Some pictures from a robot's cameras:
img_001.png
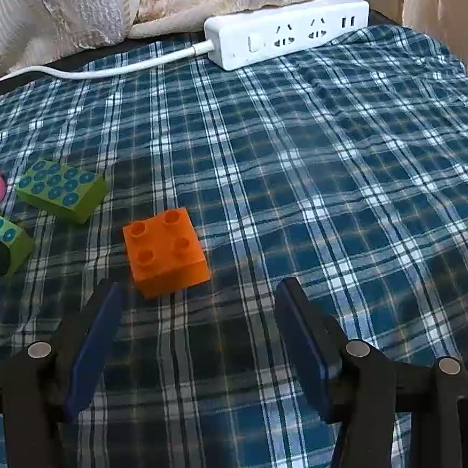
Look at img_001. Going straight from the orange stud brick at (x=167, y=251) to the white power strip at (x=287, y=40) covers 238 millimeters.
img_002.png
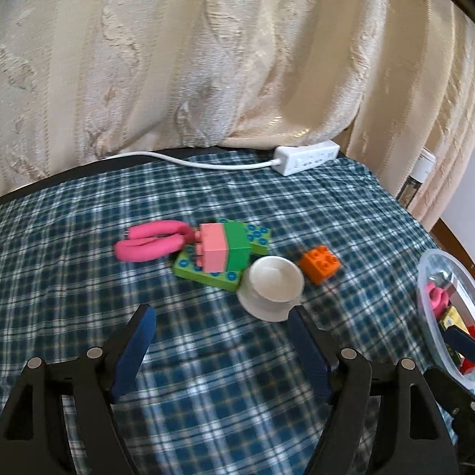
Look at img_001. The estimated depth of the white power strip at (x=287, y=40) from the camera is 275 millimeters.
